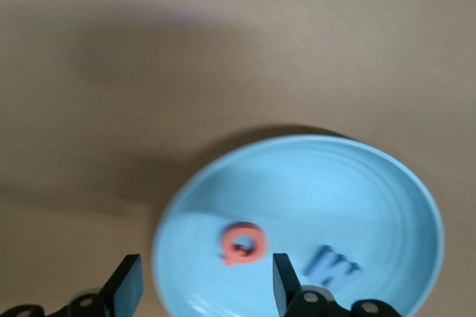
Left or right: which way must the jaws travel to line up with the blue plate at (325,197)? right
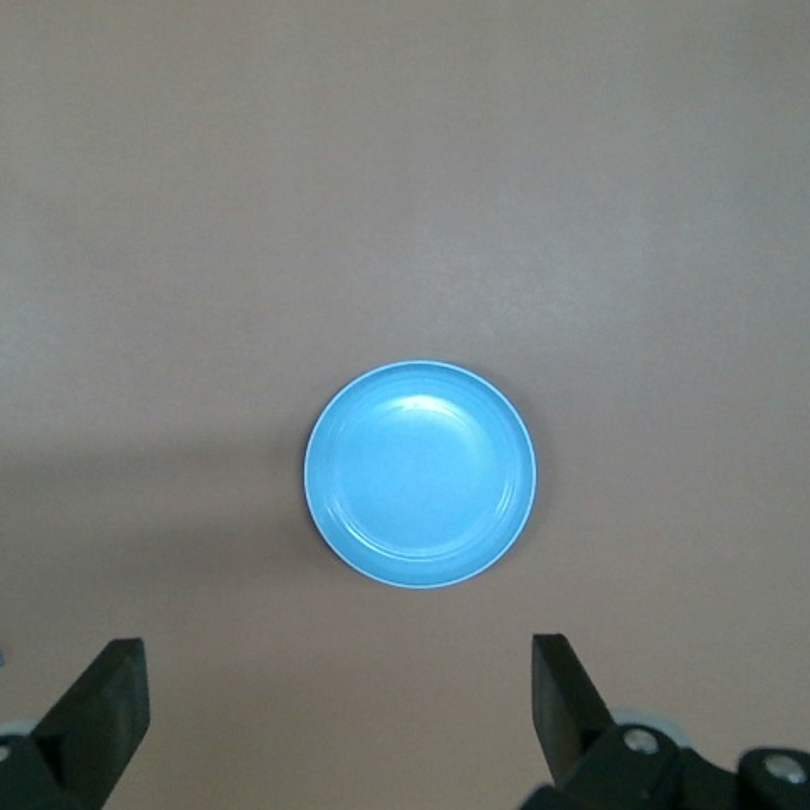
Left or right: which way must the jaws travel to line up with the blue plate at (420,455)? right
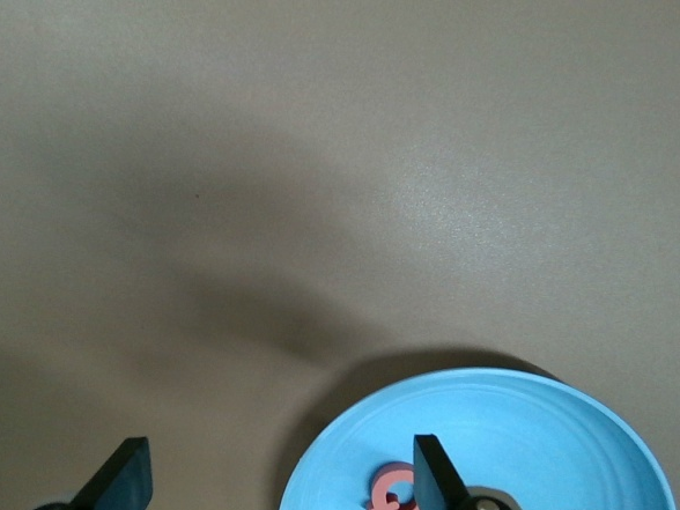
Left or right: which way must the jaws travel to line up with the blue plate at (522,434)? right
